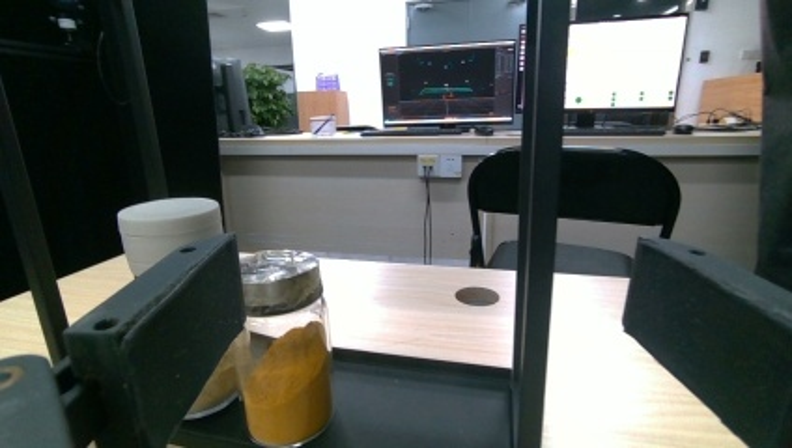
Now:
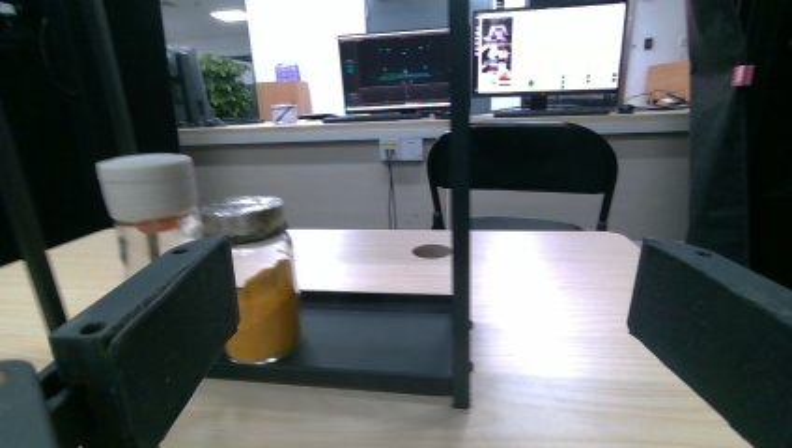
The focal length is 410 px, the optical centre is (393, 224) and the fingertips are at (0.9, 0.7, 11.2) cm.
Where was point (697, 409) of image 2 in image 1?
out of view
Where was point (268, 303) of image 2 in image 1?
[296, 377]
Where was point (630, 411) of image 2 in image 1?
out of view
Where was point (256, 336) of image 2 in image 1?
[282, 419]
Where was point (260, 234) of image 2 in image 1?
[291, 304]
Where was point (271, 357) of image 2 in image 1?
[297, 442]
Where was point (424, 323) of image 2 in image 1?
[476, 403]
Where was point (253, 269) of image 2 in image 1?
[281, 329]
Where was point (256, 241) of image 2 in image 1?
[287, 312]
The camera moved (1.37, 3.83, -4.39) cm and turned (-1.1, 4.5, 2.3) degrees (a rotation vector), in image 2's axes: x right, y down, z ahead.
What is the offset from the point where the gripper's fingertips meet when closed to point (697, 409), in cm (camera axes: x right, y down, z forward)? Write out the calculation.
In image 1: out of view, so can't triangulate
Depth ≈ 25.6 cm
Right of the camera ≈ 19.2 cm
Down from the camera ≈ 11.7 cm
Offset = (right, down, depth) − fingertips = (19.2, 11.7, 25.6) − (0.9, 0.7, 11.2) = (18.3, 11.0, 14.4) cm
Would the fingertips close on that exact spot? no
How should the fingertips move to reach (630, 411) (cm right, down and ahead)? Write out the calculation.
In image 1: out of view, so can't triangulate
Depth ≈ 26.0 cm
Right of the camera ≈ 15.2 cm
Down from the camera ≈ 12.0 cm
Offset = (right, down, depth) − fingertips = (15.2, 12.0, 26.0) − (0.9, 0.7, 11.2) = (14.3, 11.3, 14.8) cm
Would the fingertips close on that exact spot? no
